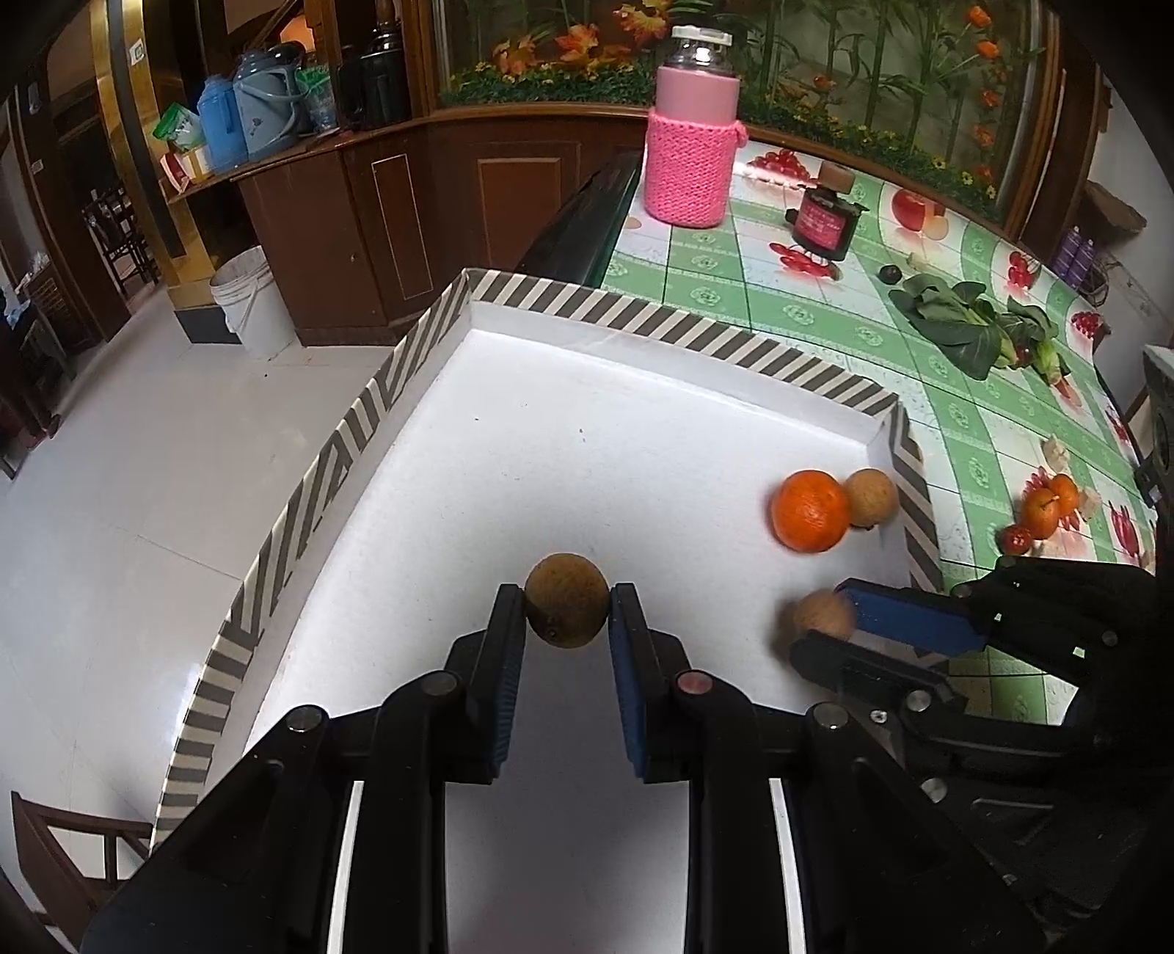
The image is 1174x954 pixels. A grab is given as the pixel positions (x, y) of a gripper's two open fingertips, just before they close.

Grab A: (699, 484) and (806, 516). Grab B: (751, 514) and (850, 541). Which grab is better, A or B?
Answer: B

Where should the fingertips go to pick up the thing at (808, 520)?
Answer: [[758, 473], [845, 571]]

